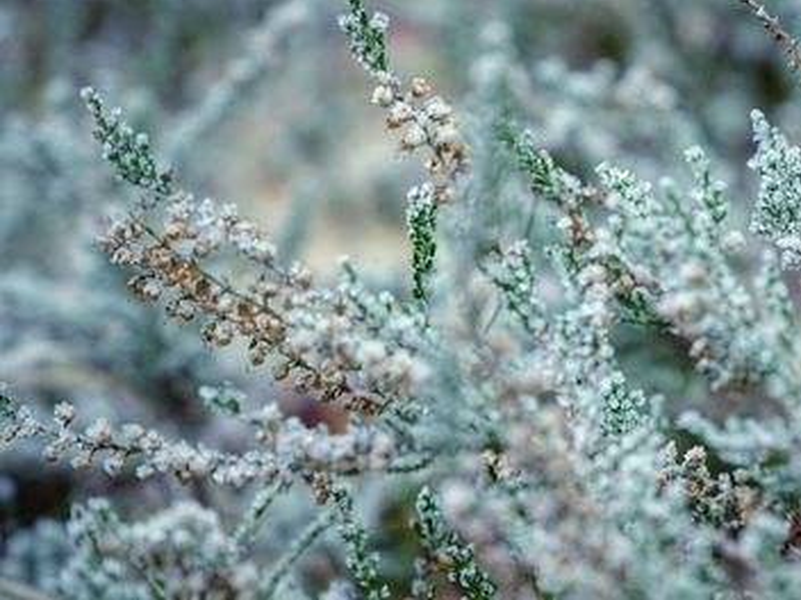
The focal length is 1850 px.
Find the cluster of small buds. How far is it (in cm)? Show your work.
Location: (260, 305)
Edge pixels: (117, 221), (403, 387)
Size in pixels = √((403 - 117)² + (387 - 221)²) = 331 px
Real size ≈ 5.3 cm
Depth = focal length · real size / size in pixels = 1850 · 5.3 / 331 = 29.6 cm
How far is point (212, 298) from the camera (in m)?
0.300
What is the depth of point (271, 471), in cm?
28.9
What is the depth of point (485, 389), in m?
0.282
